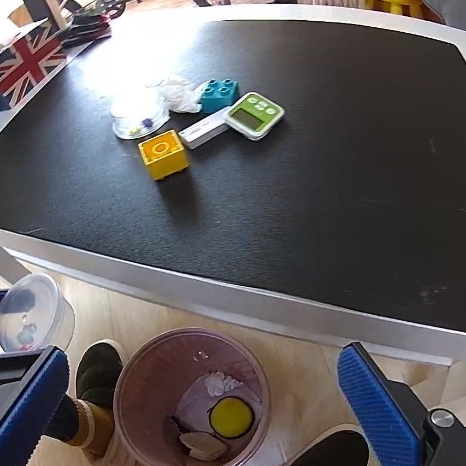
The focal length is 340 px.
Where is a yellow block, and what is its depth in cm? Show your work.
Position in the image: (163, 152)
Opposite edges: (144, 163), (183, 147)
Apparent size = sqrt((183 - 144)^2 + (163 - 147)^2) = 42 px
True size: about 3.4 cm
Depth = focal length * true size / apparent size = 340 * 3.4 / 42 = 27.5 cm
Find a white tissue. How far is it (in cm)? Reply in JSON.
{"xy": [178, 93], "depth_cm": 29.9}
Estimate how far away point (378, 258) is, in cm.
19.3
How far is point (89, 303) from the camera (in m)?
0.763
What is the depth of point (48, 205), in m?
0.294
